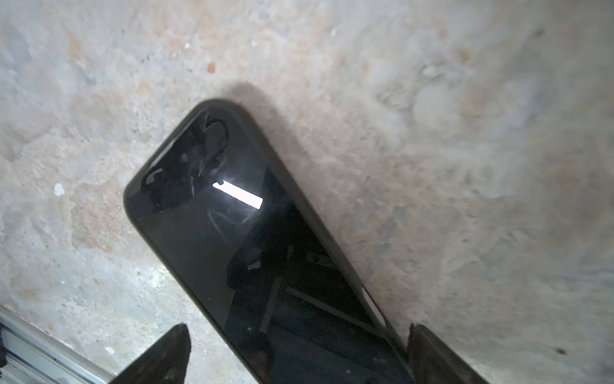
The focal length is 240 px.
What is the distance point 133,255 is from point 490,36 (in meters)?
0.17

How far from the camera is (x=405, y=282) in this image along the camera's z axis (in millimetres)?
95

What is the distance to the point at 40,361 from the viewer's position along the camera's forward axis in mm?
179

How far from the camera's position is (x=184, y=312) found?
0.419 feet

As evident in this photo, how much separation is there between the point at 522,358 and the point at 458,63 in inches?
4.15

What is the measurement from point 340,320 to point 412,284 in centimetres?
3.2

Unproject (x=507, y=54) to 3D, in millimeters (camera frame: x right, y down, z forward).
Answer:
(57, -36, 72)

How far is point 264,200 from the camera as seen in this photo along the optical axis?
90 mm

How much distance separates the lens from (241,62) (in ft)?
0.29

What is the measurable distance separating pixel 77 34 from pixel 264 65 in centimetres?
8.6

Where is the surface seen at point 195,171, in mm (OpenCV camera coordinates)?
(-45, -7, 92)

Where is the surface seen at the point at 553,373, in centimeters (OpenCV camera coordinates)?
(9.4, 6.5, 9.2)

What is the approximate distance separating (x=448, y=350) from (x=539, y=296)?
4.0cm

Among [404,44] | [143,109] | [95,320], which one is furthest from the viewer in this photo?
[95,320]

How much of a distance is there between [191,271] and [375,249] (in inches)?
3.36

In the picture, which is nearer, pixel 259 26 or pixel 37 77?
pixel 259 26

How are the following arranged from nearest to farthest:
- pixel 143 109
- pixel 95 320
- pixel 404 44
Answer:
pixel 404 44 → pixel 143 109 → pixel 95 320

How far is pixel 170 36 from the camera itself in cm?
9.1

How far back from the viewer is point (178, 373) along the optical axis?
0.08 meters

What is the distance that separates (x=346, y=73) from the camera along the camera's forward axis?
82 millimetres

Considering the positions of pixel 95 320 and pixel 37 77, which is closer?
pixel 37 77

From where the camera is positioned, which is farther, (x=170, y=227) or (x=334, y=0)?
(x=170, y=227)

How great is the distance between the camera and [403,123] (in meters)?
0.08
